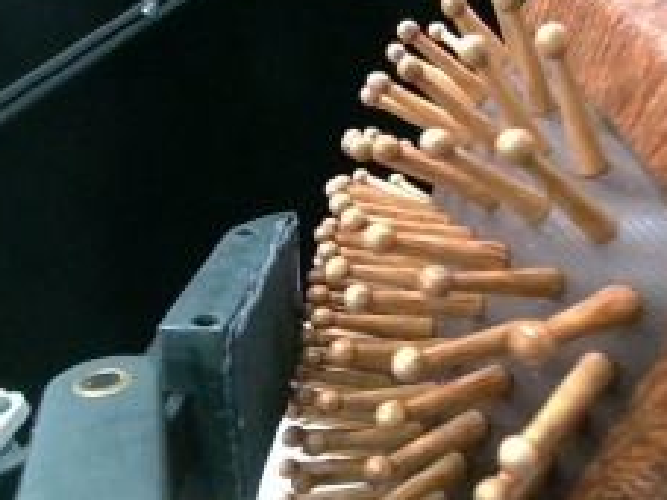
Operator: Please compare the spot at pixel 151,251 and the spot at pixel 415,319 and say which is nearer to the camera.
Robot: The spot at pixel 415,319
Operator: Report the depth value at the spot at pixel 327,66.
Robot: About 137 centimeters
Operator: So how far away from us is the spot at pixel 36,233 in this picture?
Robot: About 117 centimeters
